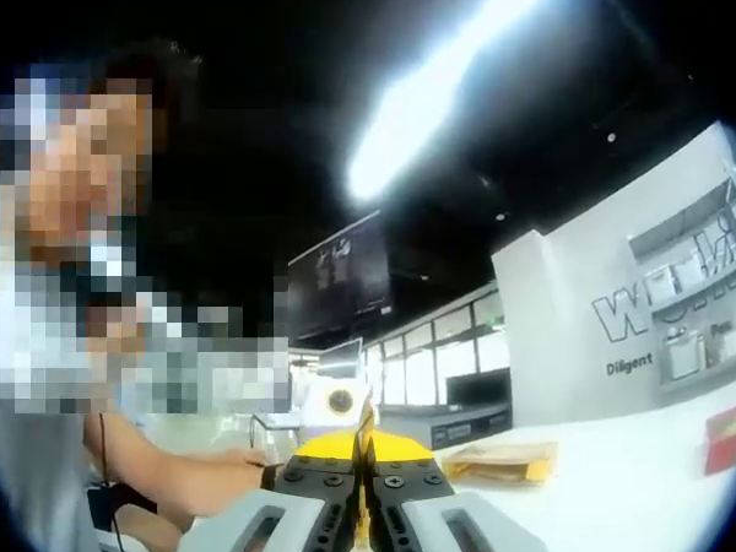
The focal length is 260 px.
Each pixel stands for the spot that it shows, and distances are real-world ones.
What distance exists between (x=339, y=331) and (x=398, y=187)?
6.290ft

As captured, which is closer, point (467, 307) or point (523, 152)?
point (523, 152)

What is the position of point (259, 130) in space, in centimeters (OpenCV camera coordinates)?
(-86.8, -123.0, 177.1)

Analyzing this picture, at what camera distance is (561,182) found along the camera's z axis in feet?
6.630

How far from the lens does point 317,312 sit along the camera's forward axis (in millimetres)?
883

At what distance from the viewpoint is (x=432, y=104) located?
1405 millimetres

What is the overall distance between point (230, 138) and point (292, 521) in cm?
242.1

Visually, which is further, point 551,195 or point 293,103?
point 551,195

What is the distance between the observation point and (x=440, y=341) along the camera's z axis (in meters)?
4.353

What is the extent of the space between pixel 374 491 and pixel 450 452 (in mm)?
803

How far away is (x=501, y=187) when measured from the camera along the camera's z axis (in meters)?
2.270

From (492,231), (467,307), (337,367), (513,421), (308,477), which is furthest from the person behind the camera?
(467,307)

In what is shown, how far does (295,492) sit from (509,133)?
8.226ft

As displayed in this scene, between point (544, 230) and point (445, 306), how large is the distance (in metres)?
2.329

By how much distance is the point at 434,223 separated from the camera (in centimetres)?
276.4

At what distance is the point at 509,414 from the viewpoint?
7.658 feet

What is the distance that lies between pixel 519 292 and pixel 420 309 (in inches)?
94.72

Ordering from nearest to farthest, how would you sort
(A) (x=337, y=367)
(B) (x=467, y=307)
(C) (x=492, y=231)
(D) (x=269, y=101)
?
1. (A) (x=337, y=367)
2. (D) (x=269, y=101)
3. (C) (x=492, y=231)
4. (B) (x=467, y=307)

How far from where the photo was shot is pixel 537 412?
1.906 m

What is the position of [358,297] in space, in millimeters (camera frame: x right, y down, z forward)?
(-27, 64, 769)

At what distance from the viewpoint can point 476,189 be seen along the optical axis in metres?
2.348

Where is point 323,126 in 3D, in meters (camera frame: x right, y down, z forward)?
(-0.345, -1.212, 1.826)
